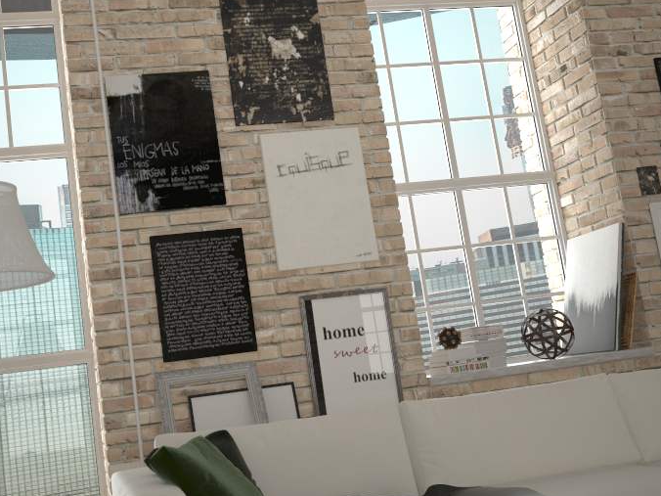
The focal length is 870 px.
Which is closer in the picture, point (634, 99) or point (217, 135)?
point (217, 135)

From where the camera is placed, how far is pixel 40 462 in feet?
16.2

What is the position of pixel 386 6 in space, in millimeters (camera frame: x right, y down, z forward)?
(383, -1665, 6048)

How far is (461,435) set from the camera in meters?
3.50

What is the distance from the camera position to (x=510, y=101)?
6.22 m

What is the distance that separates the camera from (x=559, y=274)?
19.9ft

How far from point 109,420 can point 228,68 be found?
6.73 feet

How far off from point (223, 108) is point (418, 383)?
6.19 feet

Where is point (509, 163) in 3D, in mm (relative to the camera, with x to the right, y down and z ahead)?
(1224, -579, 6122)

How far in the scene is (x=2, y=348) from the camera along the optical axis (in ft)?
16.3

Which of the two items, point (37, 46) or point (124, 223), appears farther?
point (37, 46)

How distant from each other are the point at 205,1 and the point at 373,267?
71.0 inches

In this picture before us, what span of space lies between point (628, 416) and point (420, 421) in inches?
35.6

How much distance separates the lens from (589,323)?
5.61 meters

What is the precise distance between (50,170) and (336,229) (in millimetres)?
1821

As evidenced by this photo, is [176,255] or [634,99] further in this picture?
[634,99]

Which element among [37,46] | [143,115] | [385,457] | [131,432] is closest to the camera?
[385,457]

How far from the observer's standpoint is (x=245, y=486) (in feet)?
9.35

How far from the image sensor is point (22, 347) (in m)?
5.01

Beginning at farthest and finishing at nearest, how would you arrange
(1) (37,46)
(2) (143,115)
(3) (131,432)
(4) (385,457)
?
(1) (37,46) → (2) (143,115) → (3) (131,432) → (4) (385,457)

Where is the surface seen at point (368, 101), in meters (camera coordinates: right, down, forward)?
(0.22, -0.86, 5.14)

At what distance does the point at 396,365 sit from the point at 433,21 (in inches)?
102

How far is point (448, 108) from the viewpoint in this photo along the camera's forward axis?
19.9ft
